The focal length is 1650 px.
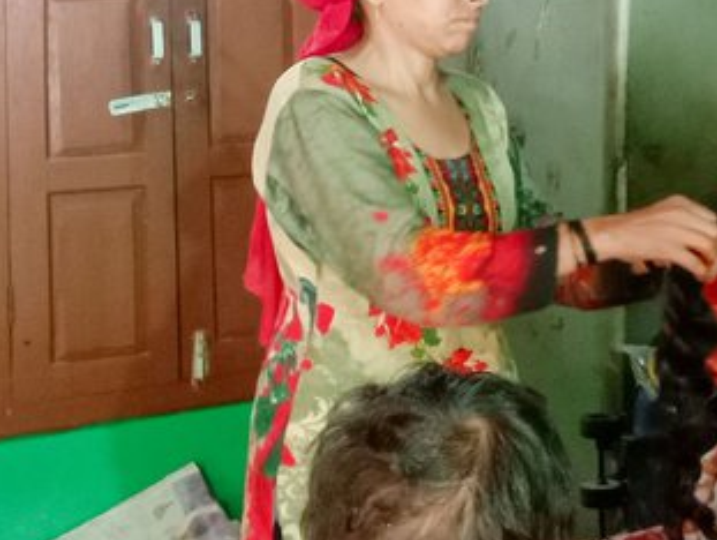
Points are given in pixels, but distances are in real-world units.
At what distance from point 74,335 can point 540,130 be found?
1.39 m

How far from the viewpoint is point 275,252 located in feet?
7.40

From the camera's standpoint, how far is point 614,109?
9.35 ft

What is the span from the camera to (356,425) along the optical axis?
1.23 meters

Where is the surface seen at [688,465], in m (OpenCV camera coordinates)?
(0.50, 0.29, 2.45)

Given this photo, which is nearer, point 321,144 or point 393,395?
point 393,395

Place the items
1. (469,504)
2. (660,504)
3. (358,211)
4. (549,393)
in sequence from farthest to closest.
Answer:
(549,393)
(660,504)
(358,211)
(469,504)

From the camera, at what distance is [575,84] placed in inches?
118

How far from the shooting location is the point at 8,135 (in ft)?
12.8

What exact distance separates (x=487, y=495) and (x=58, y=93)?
290 centimetres

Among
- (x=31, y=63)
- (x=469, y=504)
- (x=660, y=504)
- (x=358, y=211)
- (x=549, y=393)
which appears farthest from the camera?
(x=31, y=63)

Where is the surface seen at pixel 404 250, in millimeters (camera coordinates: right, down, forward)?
(55, -23, 1943)

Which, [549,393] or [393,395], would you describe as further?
[549,393]

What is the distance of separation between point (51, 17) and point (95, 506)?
1173 mm

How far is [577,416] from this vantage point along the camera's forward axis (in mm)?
3070

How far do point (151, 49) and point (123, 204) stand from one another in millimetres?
369

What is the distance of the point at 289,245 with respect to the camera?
7.07 ft

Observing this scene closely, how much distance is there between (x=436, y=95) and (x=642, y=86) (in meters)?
0.72

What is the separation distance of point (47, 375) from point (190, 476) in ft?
1.41

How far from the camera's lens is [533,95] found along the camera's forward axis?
3.17 meters

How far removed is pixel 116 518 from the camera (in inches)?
159

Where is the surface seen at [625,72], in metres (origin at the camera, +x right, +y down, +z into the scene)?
(0.46, -0.34, 2.84)

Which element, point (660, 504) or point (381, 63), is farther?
point (660, 504)
